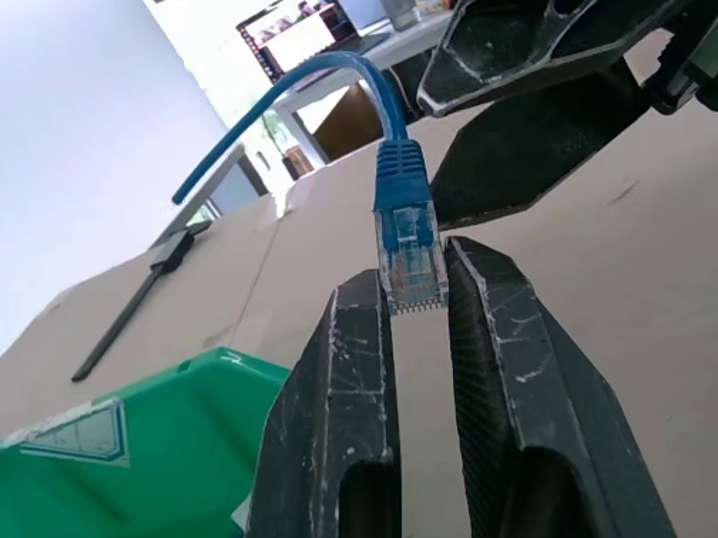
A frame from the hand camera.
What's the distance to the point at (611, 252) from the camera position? 28 centimetres
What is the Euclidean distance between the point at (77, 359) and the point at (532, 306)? 59 centimetres
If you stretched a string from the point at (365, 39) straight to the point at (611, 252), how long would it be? 123 centimetres
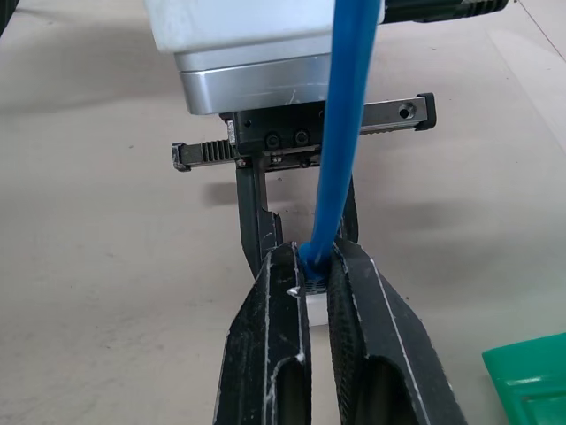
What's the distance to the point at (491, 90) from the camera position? 22 centimetres
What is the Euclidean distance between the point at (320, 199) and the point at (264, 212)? 7 centimetres
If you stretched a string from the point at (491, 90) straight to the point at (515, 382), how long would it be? 19 centimetres
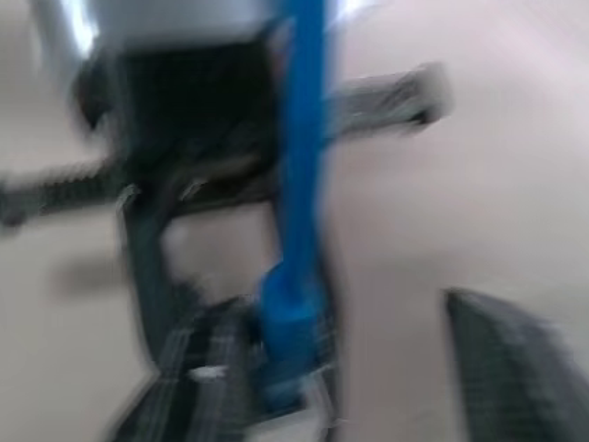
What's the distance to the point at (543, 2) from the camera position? 34 centimetres
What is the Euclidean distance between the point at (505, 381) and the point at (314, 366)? 4 centimetres
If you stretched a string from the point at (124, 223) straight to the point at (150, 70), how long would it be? 3 centimetres
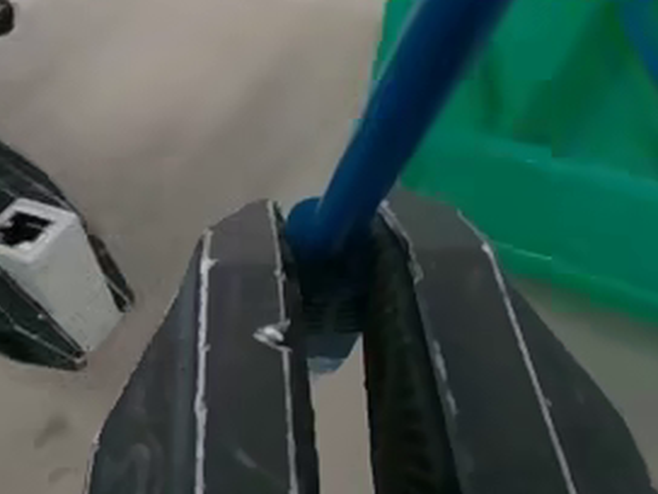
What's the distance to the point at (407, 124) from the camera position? 7 centimetres
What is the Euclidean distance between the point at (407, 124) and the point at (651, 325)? 16 centimetres
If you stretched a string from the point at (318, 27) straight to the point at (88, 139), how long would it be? 9 centimetres
